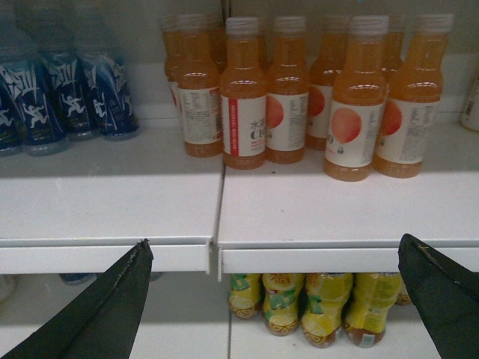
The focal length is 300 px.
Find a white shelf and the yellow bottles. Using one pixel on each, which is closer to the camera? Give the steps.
White shelf: pixel (299, 217), depth ~ 34.7 cm
Yellow bottles: pixel (322, 307), depth ~ 44.9 cm
Depths: 34.7 < 44.9
Closer: white shelf
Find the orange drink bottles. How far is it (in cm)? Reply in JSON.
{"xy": [243, 105], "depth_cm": 38.7}
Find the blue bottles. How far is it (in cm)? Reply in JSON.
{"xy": [68, 93], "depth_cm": 49.7}
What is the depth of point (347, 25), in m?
0.41
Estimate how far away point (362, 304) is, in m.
0.46
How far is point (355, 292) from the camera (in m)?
0.46
